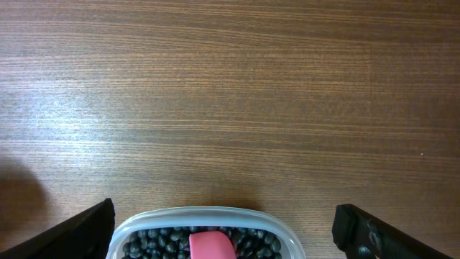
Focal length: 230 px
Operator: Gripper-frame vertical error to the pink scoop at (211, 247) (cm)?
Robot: Shift 9.3cm down.
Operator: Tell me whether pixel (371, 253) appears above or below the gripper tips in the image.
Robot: In the image, pixel (371, 253) is below the gripper tips.
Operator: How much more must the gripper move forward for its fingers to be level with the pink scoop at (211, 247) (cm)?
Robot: 5.9cm along the approach axis.
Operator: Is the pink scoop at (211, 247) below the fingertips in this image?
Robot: Yes.
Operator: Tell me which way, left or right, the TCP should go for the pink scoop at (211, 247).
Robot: left
